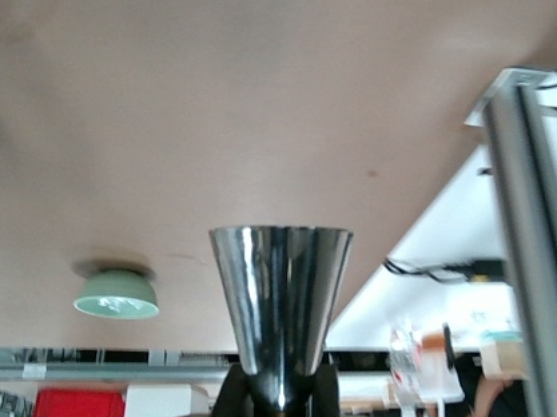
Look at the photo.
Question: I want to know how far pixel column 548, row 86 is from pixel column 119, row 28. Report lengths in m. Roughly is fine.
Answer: 0.35 m

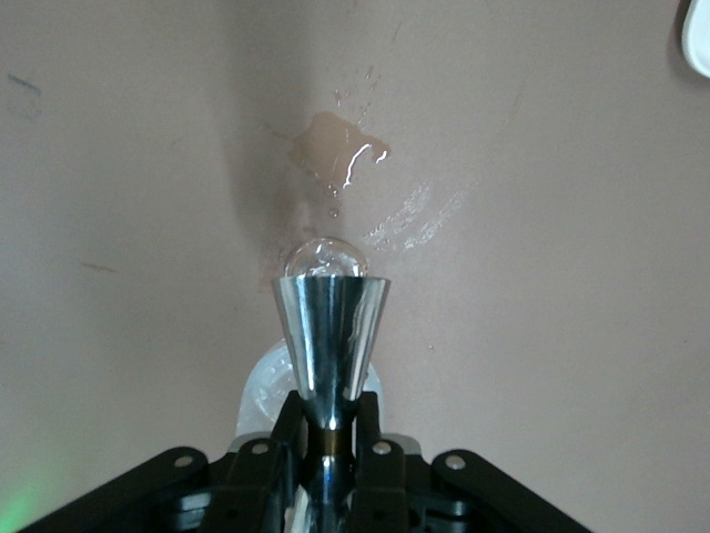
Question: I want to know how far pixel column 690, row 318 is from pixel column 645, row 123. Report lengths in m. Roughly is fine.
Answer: 0.19 m

